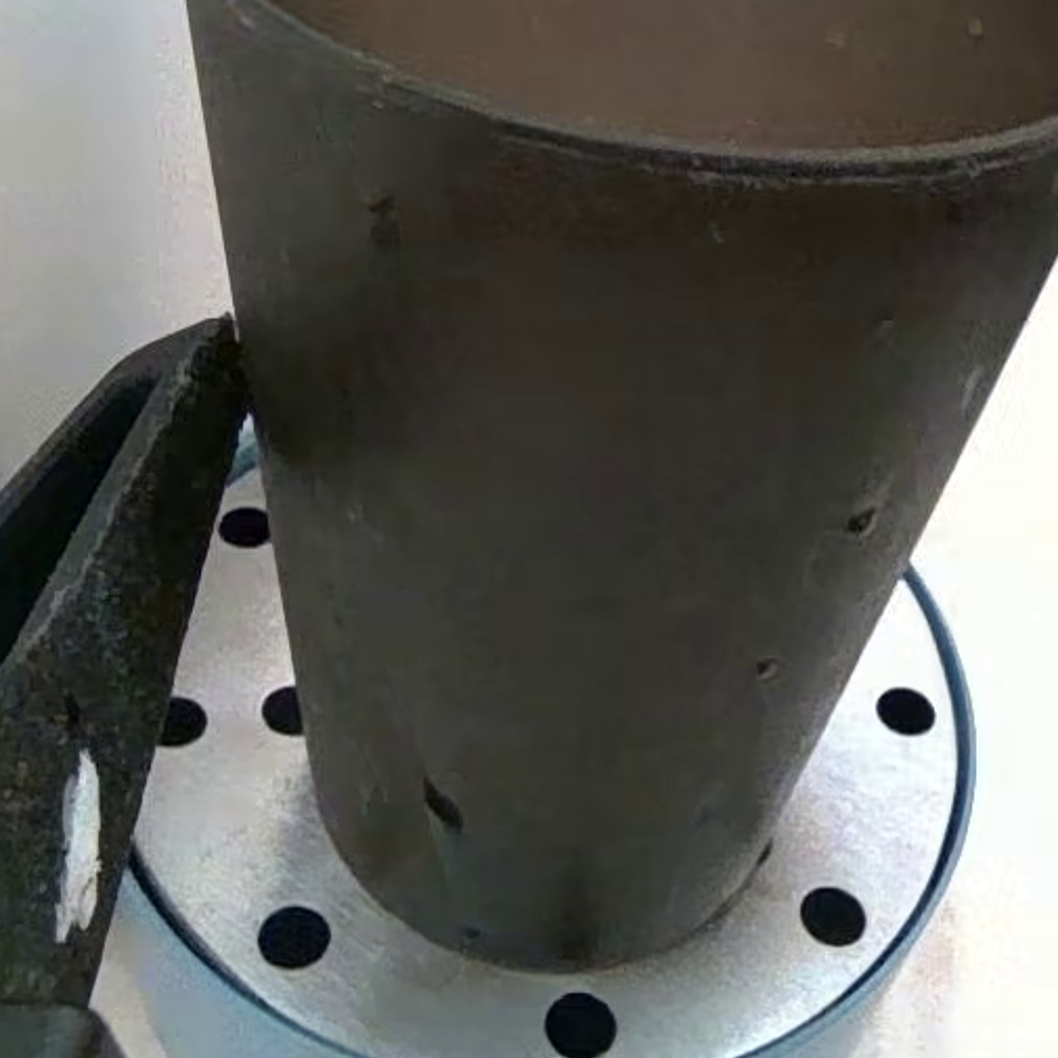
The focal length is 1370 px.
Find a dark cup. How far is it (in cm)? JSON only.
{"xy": [625, 386], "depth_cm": 8.9}
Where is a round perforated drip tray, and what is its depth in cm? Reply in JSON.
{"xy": [897, 784], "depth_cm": 18.4}
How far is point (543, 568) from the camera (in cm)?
10.4
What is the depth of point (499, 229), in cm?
8.2
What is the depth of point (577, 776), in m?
0.13
